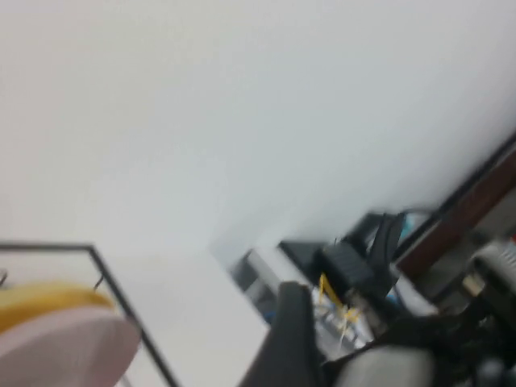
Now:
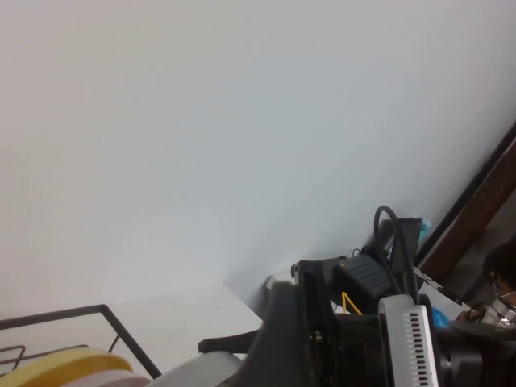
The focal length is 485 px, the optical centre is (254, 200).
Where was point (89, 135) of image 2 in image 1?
[94, 64]
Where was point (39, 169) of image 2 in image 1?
[39, 94]
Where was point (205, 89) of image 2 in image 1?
[218, 34]
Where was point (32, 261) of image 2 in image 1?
[23, 190]
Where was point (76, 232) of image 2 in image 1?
[71, 166]
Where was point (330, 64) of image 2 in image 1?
[347, 27]
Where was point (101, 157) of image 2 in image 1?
[104, 90]
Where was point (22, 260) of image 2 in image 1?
[13, 187]
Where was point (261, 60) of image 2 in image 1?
[279, 11]
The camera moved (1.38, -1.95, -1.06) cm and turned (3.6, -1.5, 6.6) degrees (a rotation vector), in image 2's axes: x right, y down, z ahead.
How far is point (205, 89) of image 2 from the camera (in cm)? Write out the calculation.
Same point in image 1: (218, 34)
Lens distortion: small
Corrected for the turn = (218, 34) rotated by (-3.6, 1.5, -6.6) degrees = (215, 72)
Disparity in y = 72 − 89 = -17 px
Pixels from centre = 72 − 200 = -128 px
Depth = (focal length × move down − pixels from centre × move ahead) / disparity = (485 × (-1.95) − (-128) × (-1.06)) / (-17) = (-945.75 − 135.68) / (-17) = -1081.43 / (-17) = 63.6 cm
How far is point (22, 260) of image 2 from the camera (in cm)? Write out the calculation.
Same point in image 1: (13, 187)
Lens distortion: small
Corrected for the turn = (13, 187) rotated by (-3.6, 1.5, -6.6) degrees = (30, 244)
Disparity in y = 244 − 260 = -16 px
Pixels from centre = 244 − 200 = 44 px
Depth = (focal length × move down − pixels from centre × move ahead) / disparity = (485 × (-1.95) − 44 × (-1.06)) / (-16) = (-945.75 − (-46.64)) / (-16) = -899.11 / (-16) = 56.2 cm
